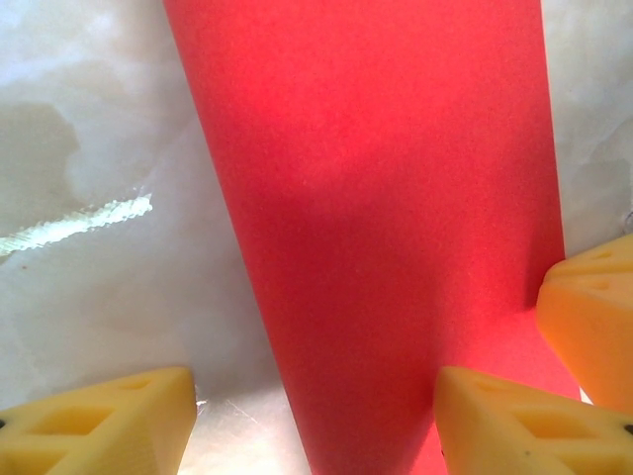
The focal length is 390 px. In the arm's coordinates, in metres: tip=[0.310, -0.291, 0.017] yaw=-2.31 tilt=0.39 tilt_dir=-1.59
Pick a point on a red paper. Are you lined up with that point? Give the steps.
Red paper: pixel (379, 129)
Spot straight below the gripper: (308, 374)
Offset right in the picture ~ 0.016 m
Offset up in the picture ~ 0.059 m
Picture right, in the arm's axes = (cos(yaw), sin(yaw)) = (cos(-2.31), sin(-2.31)) = (-0.674, -0.739)
Picture up, in the arm's axes = (-sin(yaw), cos(yaw)) = (0.739, -0.674)
Move = offset right * picture right + offset up * picture up = 0.016 * (-0.674, -0.739) + 0.059 * (0.739, -0.674) = (0.033, -0.052) m
New position = tip + move = (0.310, -0.291) + (0.033, -0.052) = (0.343, -0.343) m
Distance to move = sqrt(0.033**2 + (-0.052)**2) = 0.062 m
Lined up (within 0.02 m)? 0.062 >= 0.02, so no
